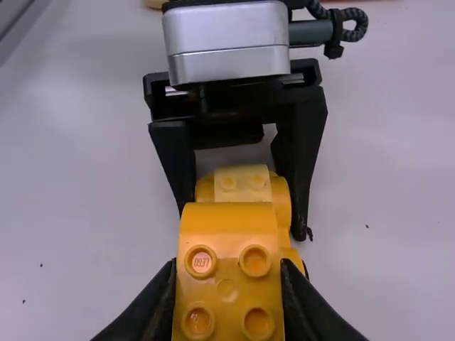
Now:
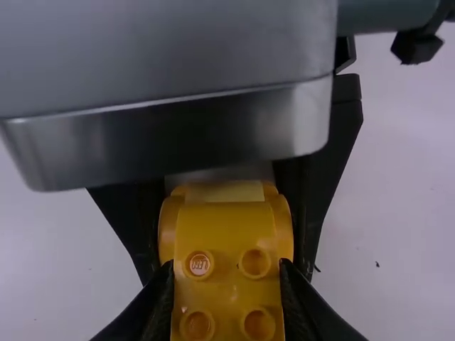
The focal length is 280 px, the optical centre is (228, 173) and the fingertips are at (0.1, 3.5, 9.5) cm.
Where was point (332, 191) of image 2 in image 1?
[314, 159]
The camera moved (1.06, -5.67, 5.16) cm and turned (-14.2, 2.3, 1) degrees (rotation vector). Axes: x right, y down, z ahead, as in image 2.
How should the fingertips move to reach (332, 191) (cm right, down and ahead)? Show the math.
In image 1: (314, 159)
Lens distortion: small
With the camera's turn undone = (314, 159) rotated by (14.2, -2.3, -1) degrees = (304, 86)
Disparity in y = 86 - 191 = -105 px
Pixels from centre = 86 - 173 = -87 px
Depth = (focal length × move down - pixels from centre × move ahead) / disparity = (280 × (-5.67) - (-87) × 5.16) / (-105) = (-1587.6 - (-448.92)) / (-105) = -1138.68 / (-105) = 10.8 cm
Right of the camera = (x - centre x) × depth / focal length = (332 - 228) × 10.8 / 280 = 4.0 cm
Down from the camera = (y - centre y) × depth / focal length = (191 - 173) × 10.8 / 280 = 0.7 cm
Offset = (right, down, depth) - fingertips = (4.0, 0.7, 10.8) - (0.1, 3.5, 9.5) = (3.9, -2.8, 1.3) cm
Would closing now pinch that exact spot? no
